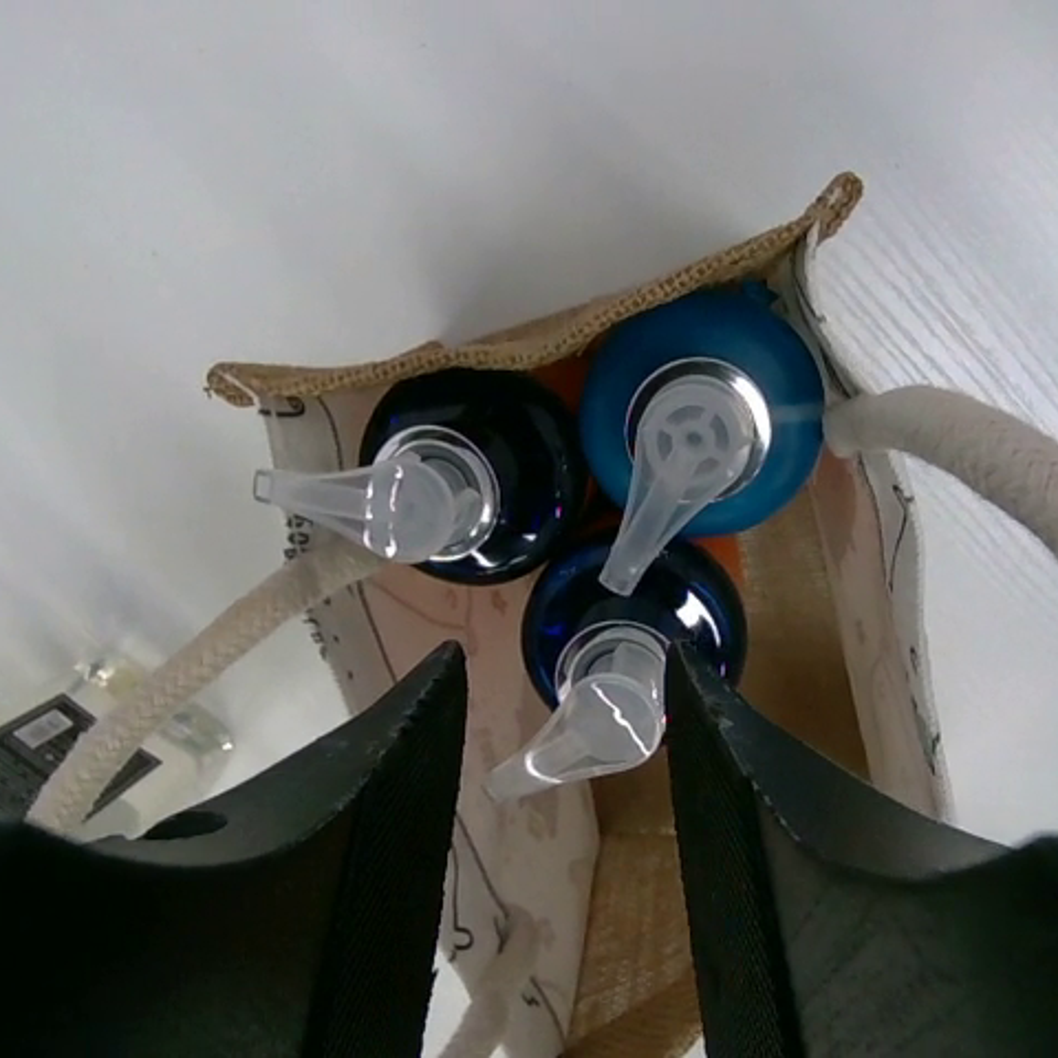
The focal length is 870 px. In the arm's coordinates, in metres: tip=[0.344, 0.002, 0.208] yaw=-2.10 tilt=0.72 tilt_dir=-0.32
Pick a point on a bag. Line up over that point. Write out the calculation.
Bag: pixel (580, 858)
Going straight down, the gripper lands at: (598, 598)
Error right in the picture ≈ -0.020 m
Error up in the picture ≈ -0.119 m
Picture right, in the arm's axes = (cos(yaw), sin(yaw)) = (cos(-2.10), sin(-2.10)) = (-0.505, -0.863)
Picture up, in the arm's axes = (-sin(yaw), cos(yaw)) = (0.863, -0.505)
Move = error right × picture right + error up × picture up = -0.020 × (-0.505, -0.863) + (-0.119) × (0.863, -0.505) = (-0.093, 0.077) m
Goal = tip + move = (0.344, 0.002) + (-0.093, 0.077) = (0.251, 0.079) m
Distance to move = √((-0.093)² + 0.077²) = 0.121 m
Already lined up (within 0.02 m)? 0.121 ≥ 0.02, so no
